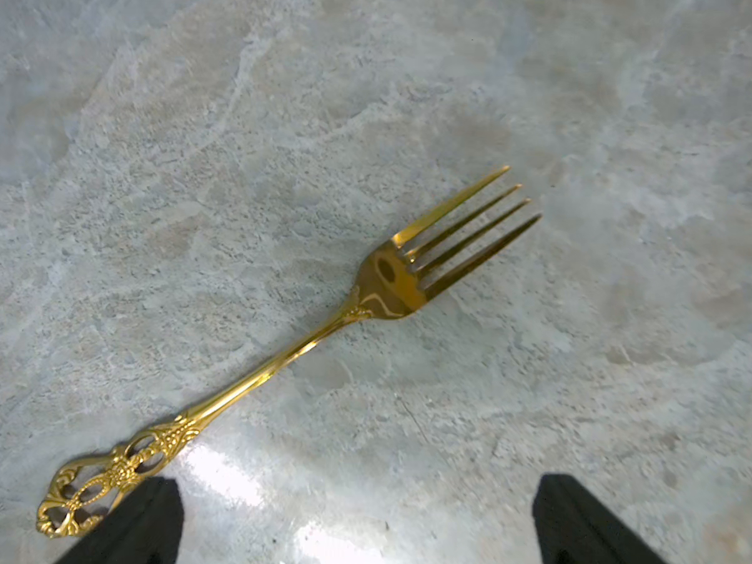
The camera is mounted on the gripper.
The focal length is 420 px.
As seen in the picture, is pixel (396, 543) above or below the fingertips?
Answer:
below
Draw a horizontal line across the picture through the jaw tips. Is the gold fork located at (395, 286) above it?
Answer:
yes
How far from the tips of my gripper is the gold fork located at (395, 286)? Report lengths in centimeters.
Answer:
7.3 cm
